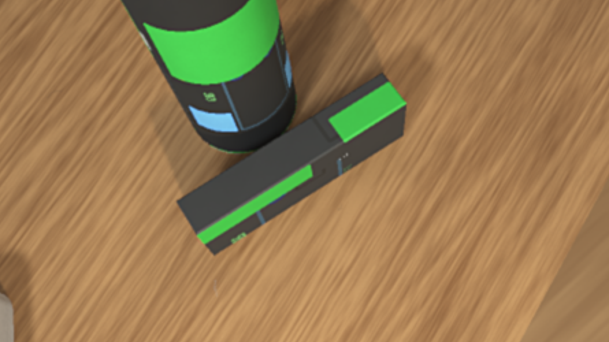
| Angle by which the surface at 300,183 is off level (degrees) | 90 |
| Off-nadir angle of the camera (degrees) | 22 |
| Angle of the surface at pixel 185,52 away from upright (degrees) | 0 |
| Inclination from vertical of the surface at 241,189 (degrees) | 90 |
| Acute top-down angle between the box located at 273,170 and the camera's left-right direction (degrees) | 32 |
